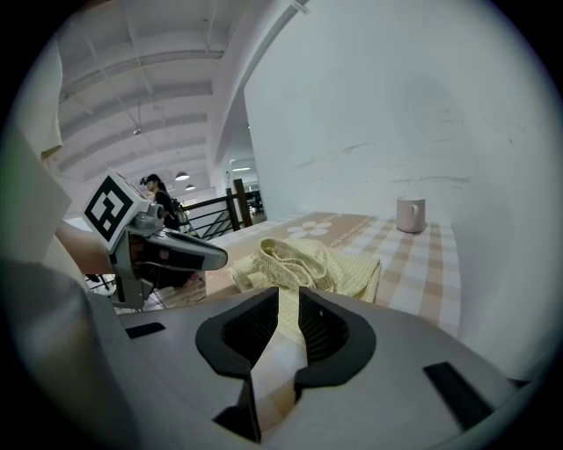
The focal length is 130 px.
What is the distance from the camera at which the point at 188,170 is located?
429.1cm

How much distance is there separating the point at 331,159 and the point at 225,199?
81.35 inches

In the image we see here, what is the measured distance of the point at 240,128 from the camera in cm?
362.1

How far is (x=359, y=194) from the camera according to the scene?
51.4cm

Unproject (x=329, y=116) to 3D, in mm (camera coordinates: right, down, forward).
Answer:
(198, -486, 494)

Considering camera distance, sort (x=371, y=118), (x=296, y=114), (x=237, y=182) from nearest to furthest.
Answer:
(x=371, y=118) → (x=296, y=114) → (x=237, y=182)

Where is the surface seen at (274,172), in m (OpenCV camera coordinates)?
(-0.094, -0.405, 1.029)

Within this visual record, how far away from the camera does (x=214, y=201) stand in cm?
211.0

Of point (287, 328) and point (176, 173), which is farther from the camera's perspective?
point (176, 173)

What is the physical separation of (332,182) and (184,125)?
17.061ft

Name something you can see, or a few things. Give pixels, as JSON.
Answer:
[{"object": "pants", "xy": [308, 263]}]

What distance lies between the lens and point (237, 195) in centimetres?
235.1

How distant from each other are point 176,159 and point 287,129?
5538 millimetres

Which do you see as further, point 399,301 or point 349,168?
point 349,168

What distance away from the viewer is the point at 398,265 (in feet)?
0.65

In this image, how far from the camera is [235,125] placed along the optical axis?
5.963 feet

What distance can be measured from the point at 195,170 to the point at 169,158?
3.823 feet

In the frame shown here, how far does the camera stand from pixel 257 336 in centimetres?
7.1
